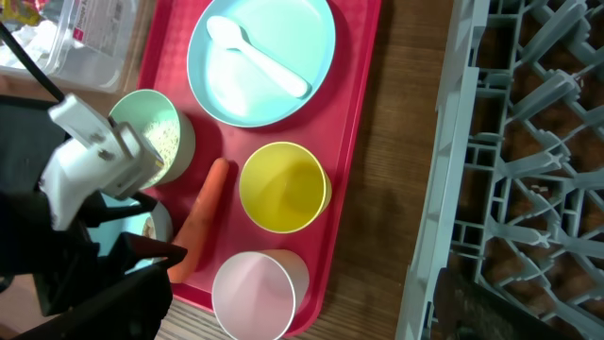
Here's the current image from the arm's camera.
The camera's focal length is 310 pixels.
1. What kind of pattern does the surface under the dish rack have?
It has a brown wood-grain pattern.
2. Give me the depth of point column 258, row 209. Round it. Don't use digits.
Eleven inches.
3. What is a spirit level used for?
It's used to check whether a surface is perfectly horizontal or vertical.
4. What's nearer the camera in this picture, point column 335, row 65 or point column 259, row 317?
Point column 259, row 317.
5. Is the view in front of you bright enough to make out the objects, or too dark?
Bright enough
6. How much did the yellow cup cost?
I can't tell what the yellow cup cost from a photo.
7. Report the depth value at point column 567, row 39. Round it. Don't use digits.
Eleven inches.
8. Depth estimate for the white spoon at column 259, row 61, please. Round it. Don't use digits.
Fourteen inches.
